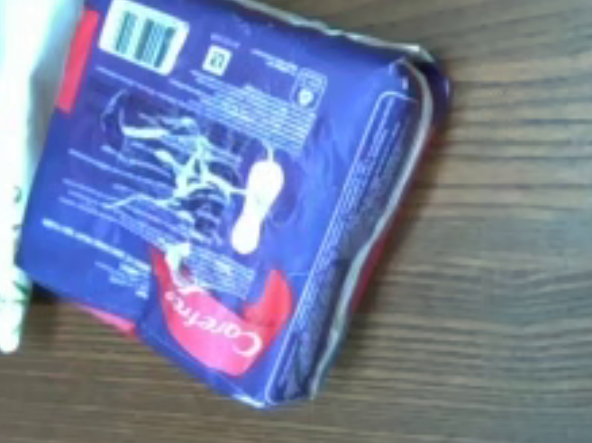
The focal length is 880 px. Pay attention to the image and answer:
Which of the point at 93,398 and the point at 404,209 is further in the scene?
the point at 93,398

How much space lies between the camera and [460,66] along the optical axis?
308mm

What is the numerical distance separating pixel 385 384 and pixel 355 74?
121 millimetres

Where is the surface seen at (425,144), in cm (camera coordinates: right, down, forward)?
(4.6, -2.7, 30.2)

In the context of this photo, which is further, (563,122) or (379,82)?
(563,122)

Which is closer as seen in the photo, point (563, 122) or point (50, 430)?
point (563, 122)

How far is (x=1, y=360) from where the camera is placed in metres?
0.417

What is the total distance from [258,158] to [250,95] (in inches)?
0.81

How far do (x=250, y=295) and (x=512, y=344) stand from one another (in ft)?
0.308

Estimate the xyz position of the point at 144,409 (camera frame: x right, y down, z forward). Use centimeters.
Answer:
(-6.2, 7.9, 38.1)

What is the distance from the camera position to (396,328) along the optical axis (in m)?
0.325

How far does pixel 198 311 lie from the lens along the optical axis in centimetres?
29.8

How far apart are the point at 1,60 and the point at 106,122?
80 mm

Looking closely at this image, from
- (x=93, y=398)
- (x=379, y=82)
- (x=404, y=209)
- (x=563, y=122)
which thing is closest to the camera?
(x=379, y=82)

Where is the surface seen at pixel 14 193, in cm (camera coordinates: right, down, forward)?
(-11.5, -1.2, 37.7)

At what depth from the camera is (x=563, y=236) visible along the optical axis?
0.963 feet

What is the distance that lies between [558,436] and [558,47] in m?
0.134

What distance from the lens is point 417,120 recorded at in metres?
0.285

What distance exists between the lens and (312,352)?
11.61 inches

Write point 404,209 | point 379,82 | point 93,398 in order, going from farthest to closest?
point 93,398
point 404,209
point 379,82

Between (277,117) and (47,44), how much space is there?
0.118 meters

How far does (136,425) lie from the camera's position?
38.3cm

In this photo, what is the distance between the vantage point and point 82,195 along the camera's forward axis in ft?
1.049
